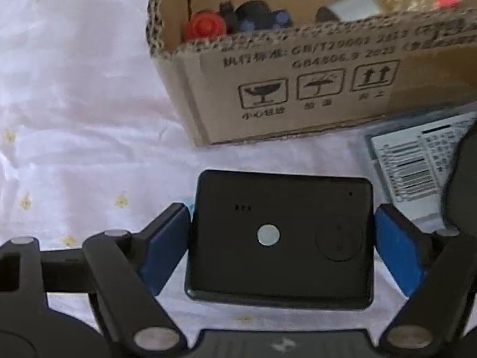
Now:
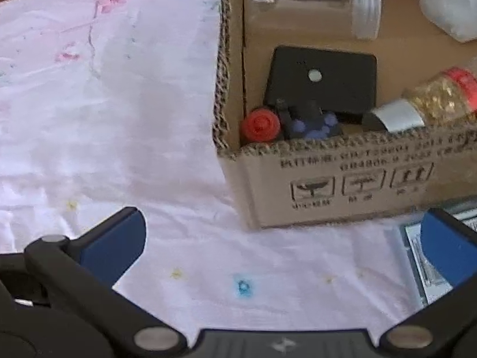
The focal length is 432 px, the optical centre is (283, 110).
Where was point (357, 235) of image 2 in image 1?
[317, 148]
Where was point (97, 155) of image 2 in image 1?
[35, 81]
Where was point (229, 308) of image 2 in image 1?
hidden
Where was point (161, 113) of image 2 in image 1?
[102, 31]
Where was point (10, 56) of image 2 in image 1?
out of view
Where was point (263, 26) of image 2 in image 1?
out of view
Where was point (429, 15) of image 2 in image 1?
out of view
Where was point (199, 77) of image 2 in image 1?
out of view
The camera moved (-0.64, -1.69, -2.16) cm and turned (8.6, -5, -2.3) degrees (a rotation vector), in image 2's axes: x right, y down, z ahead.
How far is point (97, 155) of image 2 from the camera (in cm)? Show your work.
In image 1: (35, 81)
Lens distortion: too large to triangulate
Depth by eye ≈ 26.1 cm
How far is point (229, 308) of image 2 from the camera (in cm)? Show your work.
In image 1: hidden, so can't triangulate
Depth by eye ≈ 20.3 cm
